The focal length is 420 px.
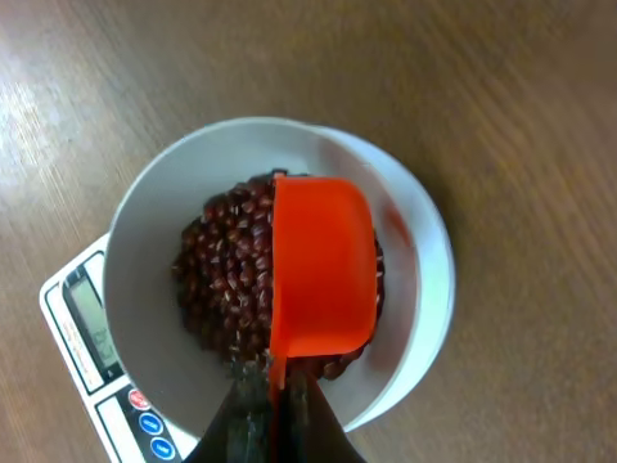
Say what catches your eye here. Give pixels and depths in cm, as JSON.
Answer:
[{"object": "white bowl", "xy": [143, 212], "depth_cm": 17.0}]

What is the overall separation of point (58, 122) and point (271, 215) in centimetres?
18.6

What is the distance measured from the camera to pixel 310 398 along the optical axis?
74 millimetres

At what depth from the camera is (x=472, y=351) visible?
0.214 m

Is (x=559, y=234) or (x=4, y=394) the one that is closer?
(x=559, y=234)

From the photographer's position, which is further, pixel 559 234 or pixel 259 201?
pixel 559 234

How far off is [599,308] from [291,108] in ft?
0.611

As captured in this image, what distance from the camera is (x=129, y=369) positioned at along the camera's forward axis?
15.6cm

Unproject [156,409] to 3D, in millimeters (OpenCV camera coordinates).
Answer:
(-57, 67, 153)

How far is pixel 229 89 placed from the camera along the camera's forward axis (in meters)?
0.248

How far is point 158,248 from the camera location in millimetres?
184

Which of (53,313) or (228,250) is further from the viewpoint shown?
(53,313)

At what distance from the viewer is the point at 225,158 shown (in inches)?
6.89

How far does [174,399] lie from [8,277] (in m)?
0.188

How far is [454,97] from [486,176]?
0.149 ft

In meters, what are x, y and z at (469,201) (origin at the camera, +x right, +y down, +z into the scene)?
(0.083, -0.016, 0.219)

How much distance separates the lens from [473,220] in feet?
0.716

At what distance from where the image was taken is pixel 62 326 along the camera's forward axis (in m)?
0.240
